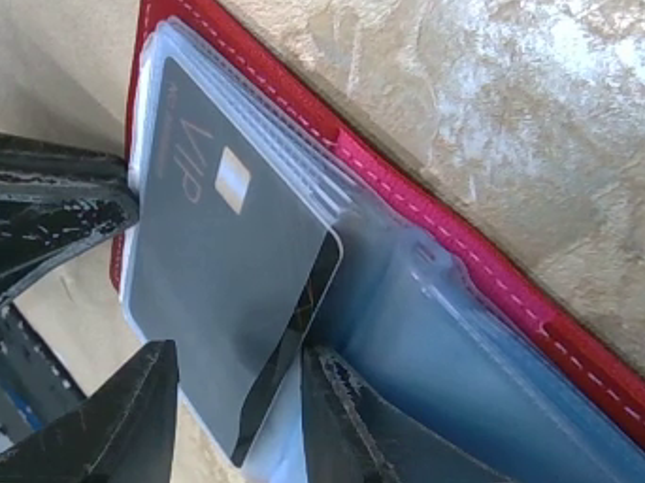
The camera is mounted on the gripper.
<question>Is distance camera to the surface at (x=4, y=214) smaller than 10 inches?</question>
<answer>Yes</answer>
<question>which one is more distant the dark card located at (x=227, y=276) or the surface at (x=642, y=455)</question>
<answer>The dark card located at (x=227, y=276)</answer>
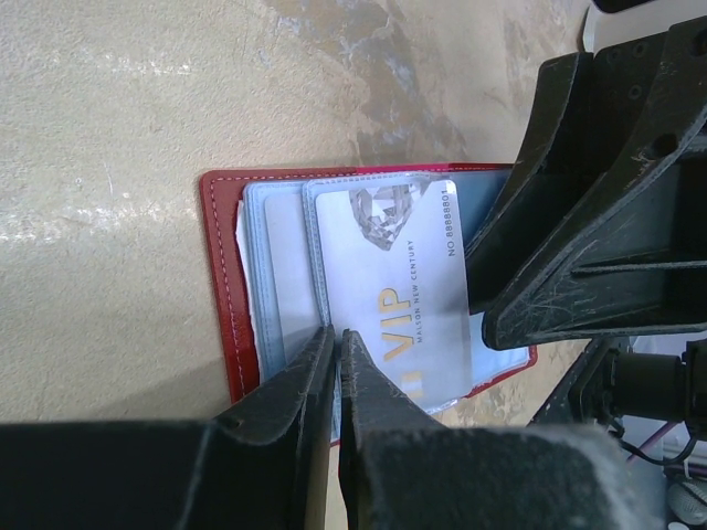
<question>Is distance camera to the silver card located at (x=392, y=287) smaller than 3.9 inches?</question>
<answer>No</answer>
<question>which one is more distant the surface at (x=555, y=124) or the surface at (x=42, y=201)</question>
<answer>The surface at (x=555, y=124)</answer>
